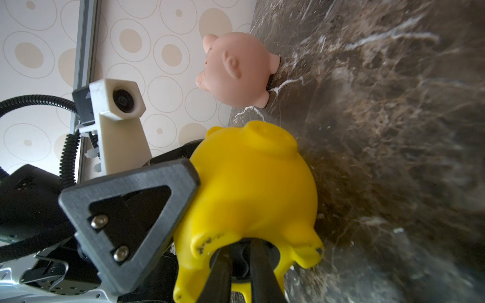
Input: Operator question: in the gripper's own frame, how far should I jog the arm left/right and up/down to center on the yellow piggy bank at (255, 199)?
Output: Shift 6 mm to the right and 28 mm up.
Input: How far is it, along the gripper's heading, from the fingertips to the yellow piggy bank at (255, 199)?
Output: About 6 mm.
